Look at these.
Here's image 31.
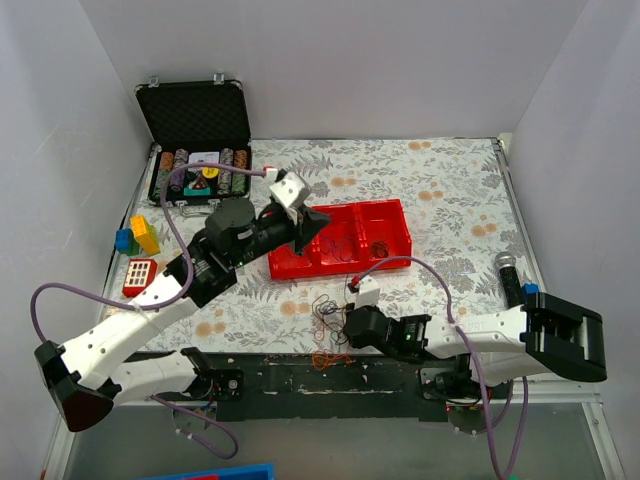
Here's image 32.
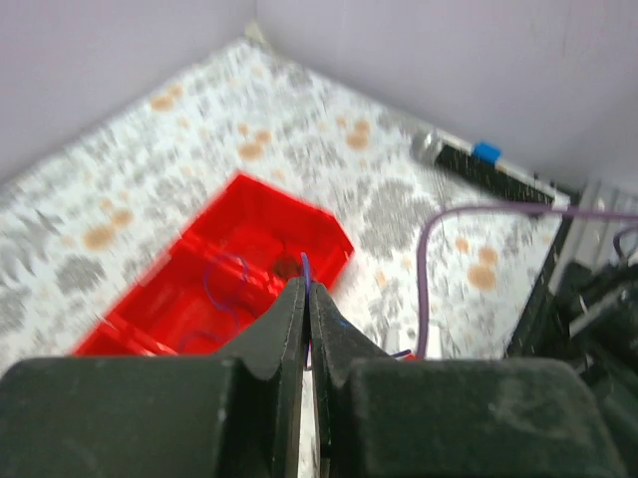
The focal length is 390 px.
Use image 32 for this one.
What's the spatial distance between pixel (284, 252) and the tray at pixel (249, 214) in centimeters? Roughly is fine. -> approx. 8 centimetres
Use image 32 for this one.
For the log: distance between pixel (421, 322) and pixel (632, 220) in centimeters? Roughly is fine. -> approx. 40 centimetres
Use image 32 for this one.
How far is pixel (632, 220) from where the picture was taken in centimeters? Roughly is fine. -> approx. 60 centimetres
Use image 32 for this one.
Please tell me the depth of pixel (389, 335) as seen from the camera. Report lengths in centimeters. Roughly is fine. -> approx. 48 centimetres
